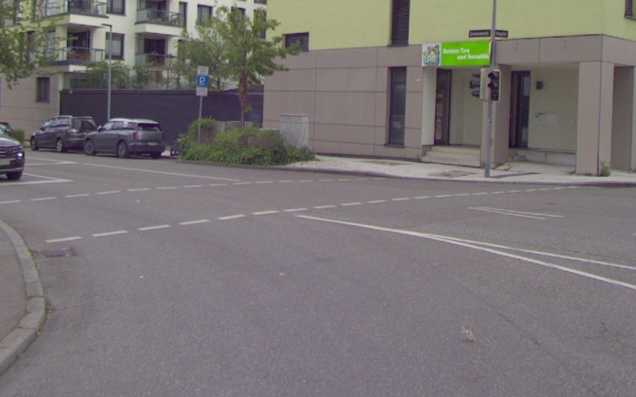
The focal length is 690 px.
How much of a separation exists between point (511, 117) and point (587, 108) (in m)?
2.88

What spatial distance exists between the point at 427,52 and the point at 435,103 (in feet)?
6.21

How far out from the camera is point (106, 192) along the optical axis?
13.6 meters

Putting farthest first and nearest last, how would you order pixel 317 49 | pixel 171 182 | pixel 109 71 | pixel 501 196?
pixel 109 71, pixel 317 49, pixel 171 182, pixel 501 196

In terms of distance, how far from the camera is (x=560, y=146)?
2531cm

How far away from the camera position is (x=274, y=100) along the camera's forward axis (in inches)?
1170

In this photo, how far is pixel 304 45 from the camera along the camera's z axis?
93.9 ft

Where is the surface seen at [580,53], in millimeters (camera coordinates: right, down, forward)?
(7613, -4133, 20838)

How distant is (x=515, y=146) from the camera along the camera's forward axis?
26.2m

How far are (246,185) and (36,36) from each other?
36.7 m

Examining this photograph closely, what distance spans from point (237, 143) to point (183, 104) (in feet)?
40.0

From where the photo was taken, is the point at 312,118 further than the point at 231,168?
Yes

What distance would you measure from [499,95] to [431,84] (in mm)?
5441

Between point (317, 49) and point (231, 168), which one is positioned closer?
point (231, 168)

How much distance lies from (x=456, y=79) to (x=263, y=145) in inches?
330

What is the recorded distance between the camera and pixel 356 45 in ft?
86.7

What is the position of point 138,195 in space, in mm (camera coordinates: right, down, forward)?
(-3439, -38, 12959)

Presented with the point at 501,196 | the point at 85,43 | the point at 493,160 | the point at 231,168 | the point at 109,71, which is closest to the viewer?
the point at 501,196

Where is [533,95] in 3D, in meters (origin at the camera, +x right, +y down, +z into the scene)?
(7.64, -3.59, 25.52)

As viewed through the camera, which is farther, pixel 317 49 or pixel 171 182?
pixel 317 49

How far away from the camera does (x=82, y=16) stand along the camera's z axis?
140ft

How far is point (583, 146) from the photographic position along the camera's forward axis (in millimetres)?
21112

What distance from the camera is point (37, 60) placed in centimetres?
4066
